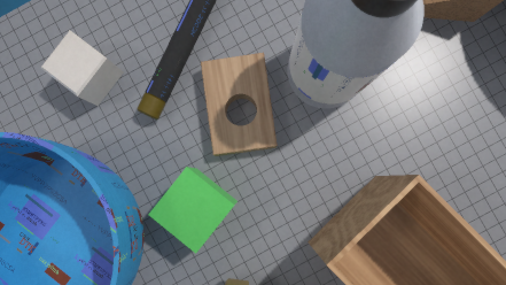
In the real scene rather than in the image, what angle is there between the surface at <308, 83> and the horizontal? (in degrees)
90
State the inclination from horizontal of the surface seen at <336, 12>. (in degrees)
60
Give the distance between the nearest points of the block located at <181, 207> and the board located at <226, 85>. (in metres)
0.015
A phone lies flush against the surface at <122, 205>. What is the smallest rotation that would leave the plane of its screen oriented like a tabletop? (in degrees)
88
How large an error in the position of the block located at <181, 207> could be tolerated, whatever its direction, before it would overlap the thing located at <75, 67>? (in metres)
0.084
